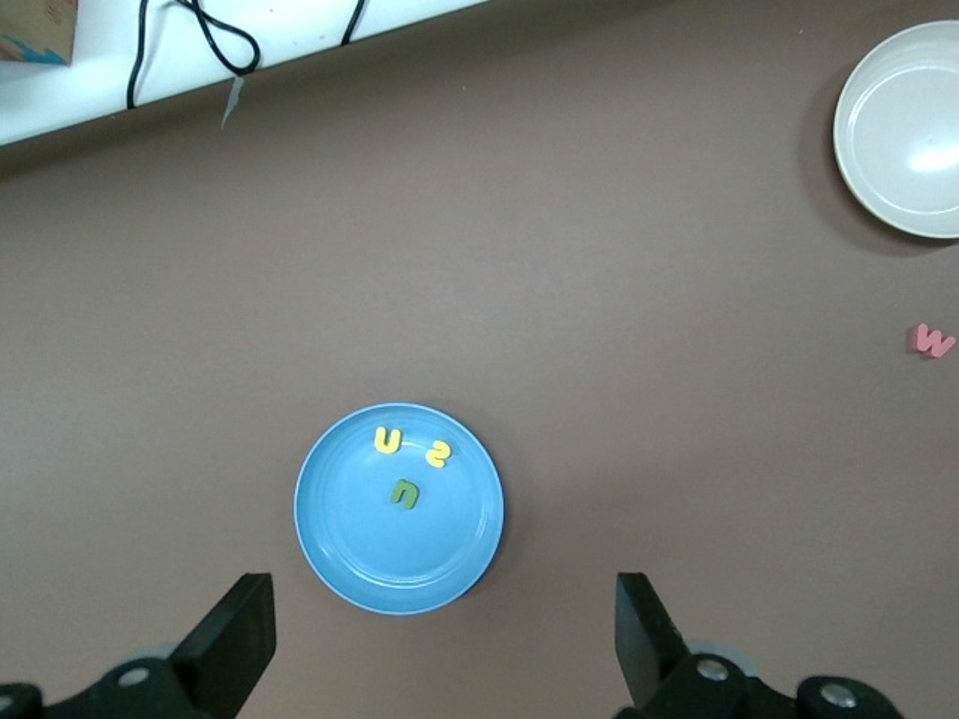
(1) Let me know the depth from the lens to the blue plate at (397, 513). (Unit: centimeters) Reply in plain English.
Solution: I'd estimate 56.0 centimeters.
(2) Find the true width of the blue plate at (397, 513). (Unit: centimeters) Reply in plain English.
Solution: Looks like 19.9 centimeters.
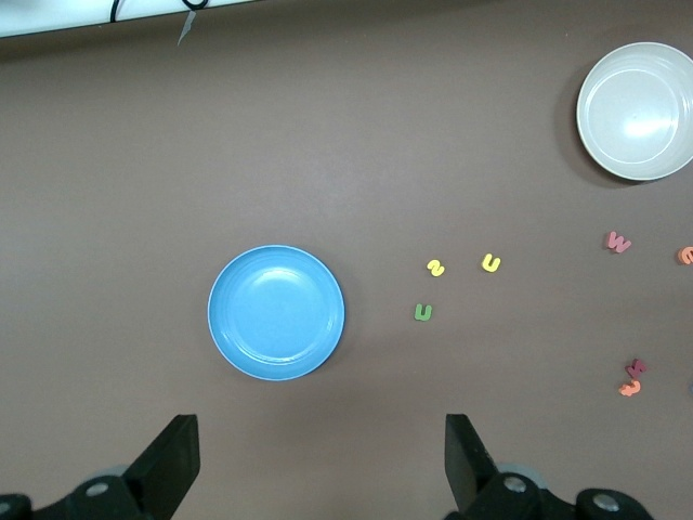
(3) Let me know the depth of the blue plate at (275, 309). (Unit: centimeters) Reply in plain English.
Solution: I'd estimate 62.6 centimeters.
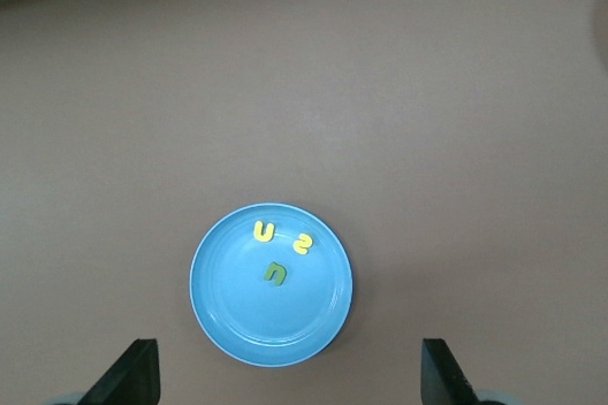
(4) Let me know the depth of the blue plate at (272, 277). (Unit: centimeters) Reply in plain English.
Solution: I'd estimate 55.5 centimeters.
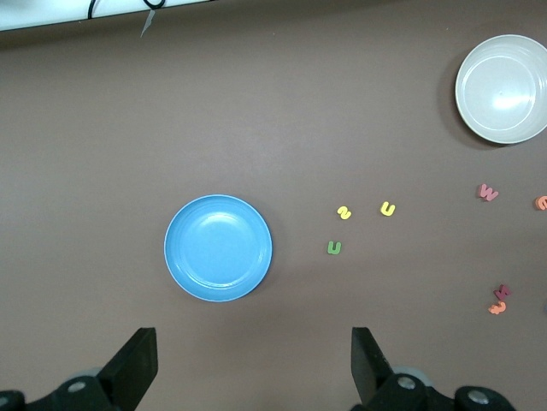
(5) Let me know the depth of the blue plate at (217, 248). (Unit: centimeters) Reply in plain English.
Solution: I'd estimate 62.6 centimeters.
